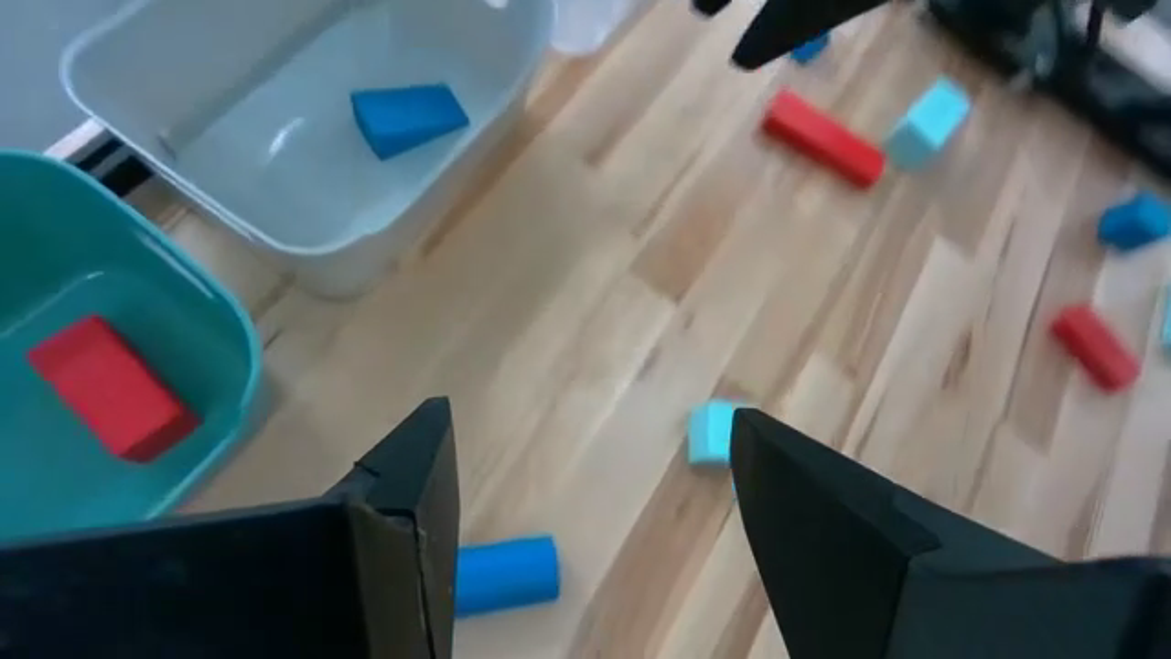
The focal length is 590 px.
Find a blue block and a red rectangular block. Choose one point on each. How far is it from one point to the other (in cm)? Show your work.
Blue block: at (408, 116), depth ≈ 33.5 cm
Red rectangular block: at (86, 363), depth ≈ 25.1 cm
Difference across the image ≈ 17.7 cm
Depth difference = 33.5 − 25.1 = 8.4 cm
Distance = √(difference across the image² + depth difference²) = √(17.7² + 8.4²) = 19.6 cm
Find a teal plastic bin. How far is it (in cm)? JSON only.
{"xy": [92, 262], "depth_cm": 28.1}
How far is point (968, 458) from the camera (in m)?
0.378
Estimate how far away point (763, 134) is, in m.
0.415
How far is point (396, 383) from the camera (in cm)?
30.9
